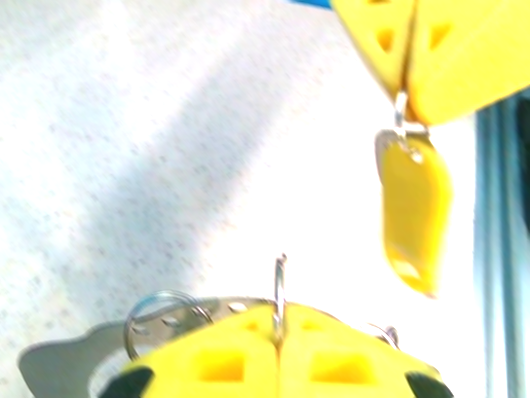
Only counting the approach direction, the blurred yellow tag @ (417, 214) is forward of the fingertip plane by 0.014 m.
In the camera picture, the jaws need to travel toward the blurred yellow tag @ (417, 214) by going up.
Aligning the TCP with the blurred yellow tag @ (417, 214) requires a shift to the right.
